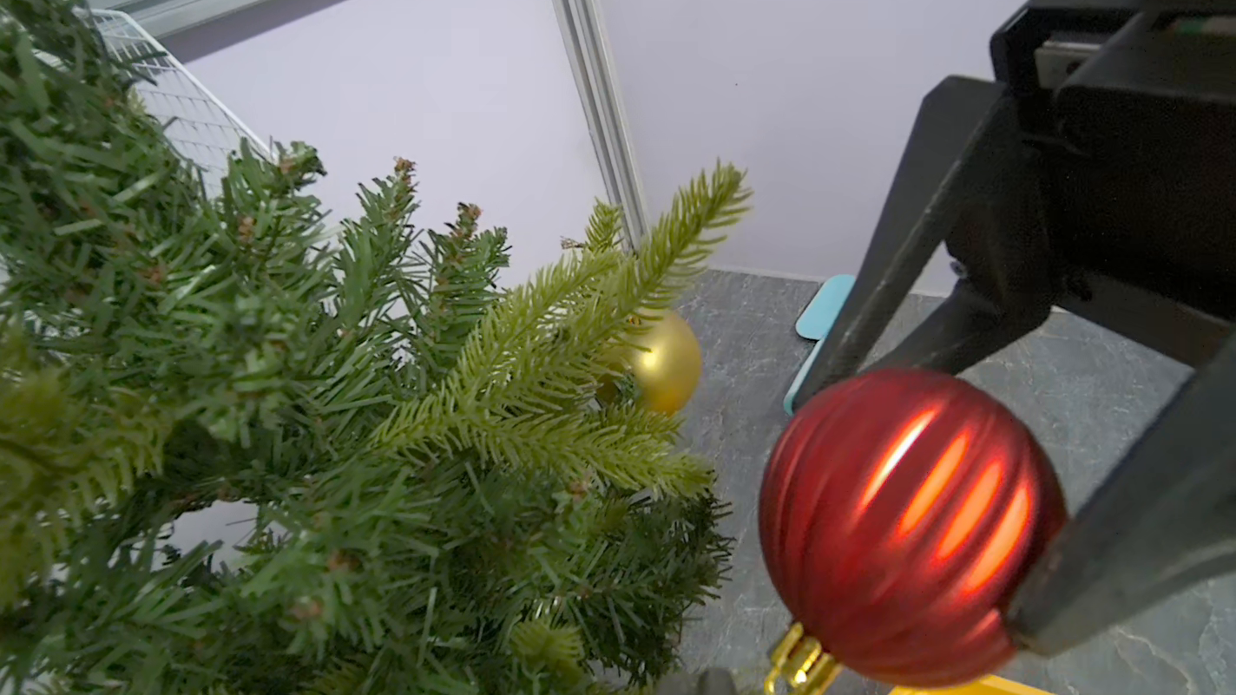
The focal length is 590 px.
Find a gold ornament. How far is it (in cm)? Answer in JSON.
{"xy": [670, 384], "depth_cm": 28.7}
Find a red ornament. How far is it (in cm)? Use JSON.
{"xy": [913, 507], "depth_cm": 9.0}
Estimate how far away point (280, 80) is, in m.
0.455
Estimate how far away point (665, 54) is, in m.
0.670
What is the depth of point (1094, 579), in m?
0.077
